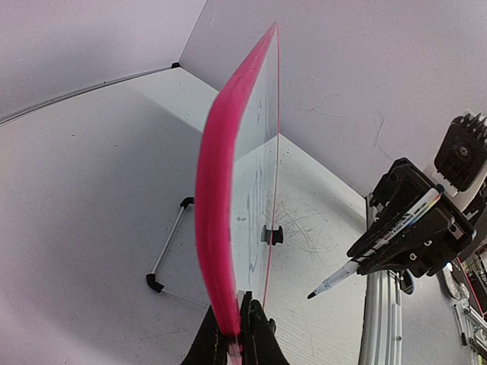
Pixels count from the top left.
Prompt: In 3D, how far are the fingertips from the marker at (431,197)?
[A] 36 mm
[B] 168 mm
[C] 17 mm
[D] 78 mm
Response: B

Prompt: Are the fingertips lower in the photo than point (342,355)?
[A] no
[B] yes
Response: A

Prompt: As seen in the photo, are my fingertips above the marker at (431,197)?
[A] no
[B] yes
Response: A

